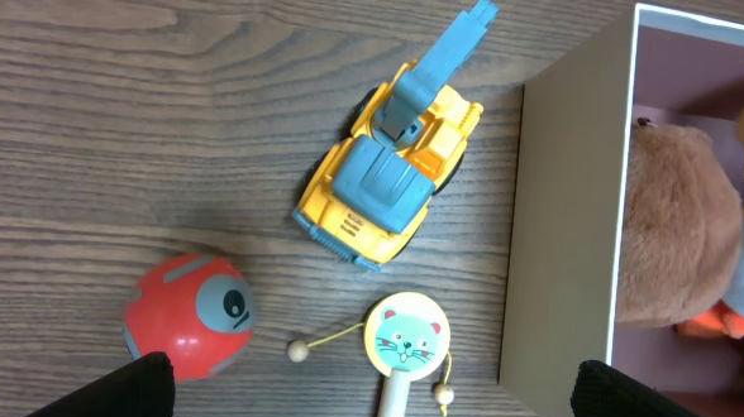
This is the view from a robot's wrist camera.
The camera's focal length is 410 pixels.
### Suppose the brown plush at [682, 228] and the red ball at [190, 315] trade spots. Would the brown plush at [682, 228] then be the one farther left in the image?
yes

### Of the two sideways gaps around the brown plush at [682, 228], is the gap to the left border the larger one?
yes

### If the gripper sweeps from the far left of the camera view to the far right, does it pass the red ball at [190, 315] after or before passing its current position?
before

